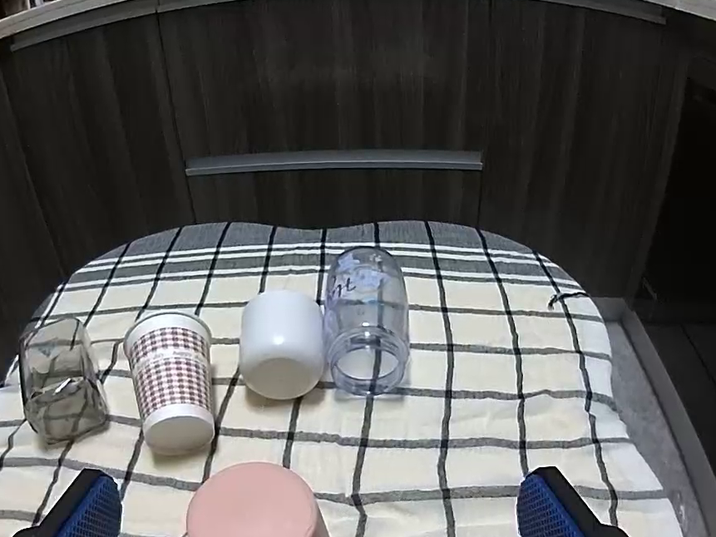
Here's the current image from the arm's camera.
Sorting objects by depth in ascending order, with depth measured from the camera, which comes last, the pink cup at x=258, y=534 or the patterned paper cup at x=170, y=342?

The patterned paper cup

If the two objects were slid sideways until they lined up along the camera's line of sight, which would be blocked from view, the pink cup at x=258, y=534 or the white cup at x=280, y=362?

The white cup

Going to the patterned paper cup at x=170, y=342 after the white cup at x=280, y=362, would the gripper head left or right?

Left

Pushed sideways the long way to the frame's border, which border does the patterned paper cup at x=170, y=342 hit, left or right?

Right

